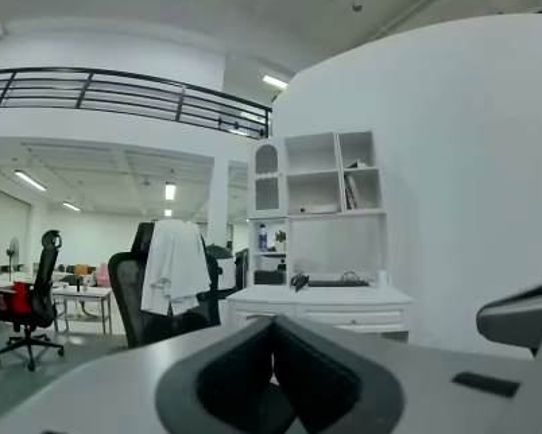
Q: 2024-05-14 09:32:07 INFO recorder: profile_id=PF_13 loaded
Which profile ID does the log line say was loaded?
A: The log line says profile PF_13 was loaded.
Q: distance between the white cloth at (174, 266) and the spot at pixel (151, 200)? Round it.
A: The distance of the white cloth at (174, 266) from the spot at pixel (151, 200) is about 4.8 m.
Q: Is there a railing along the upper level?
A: Yes, a dark one.
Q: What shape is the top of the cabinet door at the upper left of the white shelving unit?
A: Rounded, like an arch.
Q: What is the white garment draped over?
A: The white garment is draped over the back of a black office chair.
Q: i need the depth for the spot at pixel (151, 200)
Round it.
A: The camera is separated from the spot at pixel (151, 200) by 4.8 m.
Q: How far does the chair at (136, 299) lie from the point of view of this shot? Round it.
A: The chair at (136, 299) lies at roughly 0.7 m from the camera.
Q: Which one's further back, the white cloth at (174, 266) or the spot at pixel (190, 204)?
A: Between the white cloth at (174, 266) and the spot at pixel (190, 204), the one lying at greater depth is the spot at pixel (190, 204).
